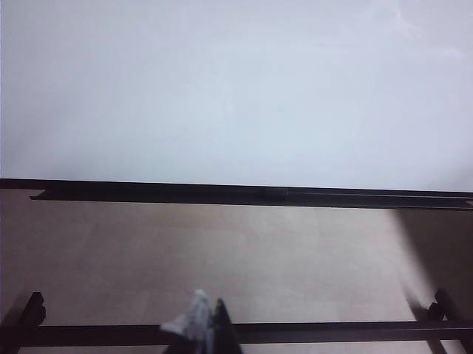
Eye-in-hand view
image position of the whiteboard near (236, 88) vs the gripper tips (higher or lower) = higher
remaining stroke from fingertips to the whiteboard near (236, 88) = 32.7 cm
